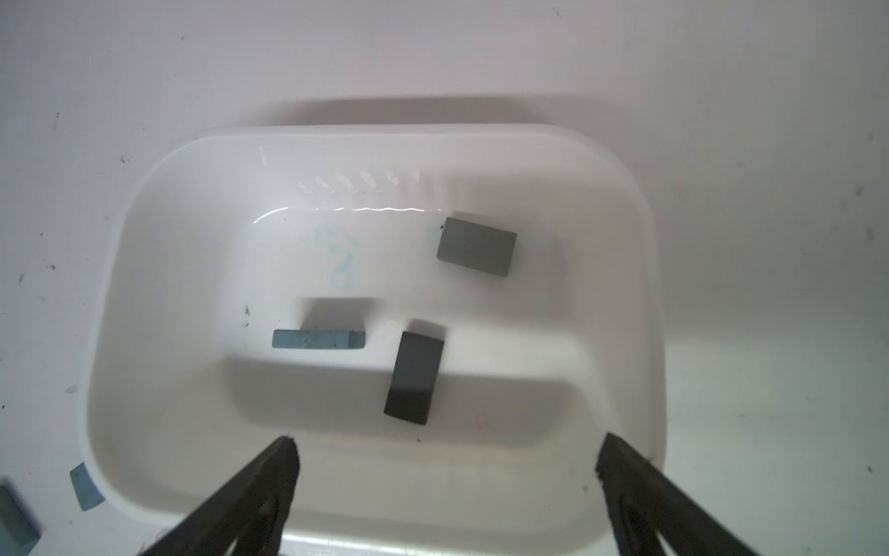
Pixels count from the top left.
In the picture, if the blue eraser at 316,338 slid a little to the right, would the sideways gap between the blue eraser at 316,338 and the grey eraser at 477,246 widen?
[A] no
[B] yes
[A] no
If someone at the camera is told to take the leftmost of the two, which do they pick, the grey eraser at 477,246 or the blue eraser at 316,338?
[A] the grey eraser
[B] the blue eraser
[B] the blue eraser
